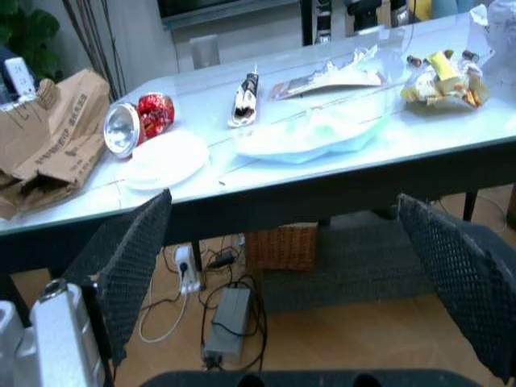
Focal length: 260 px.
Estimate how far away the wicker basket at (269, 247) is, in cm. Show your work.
Real span ≈ 29.5 cm
Endpoints: (245, 247), (315, 247)
Span in the image = 315 - 245 = 70 px
Distance = focal length × real span / span in the image = 260 × 29.5 / 70 = 109.6 cm
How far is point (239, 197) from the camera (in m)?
0.247
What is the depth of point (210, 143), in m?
0.341
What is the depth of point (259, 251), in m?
1.113
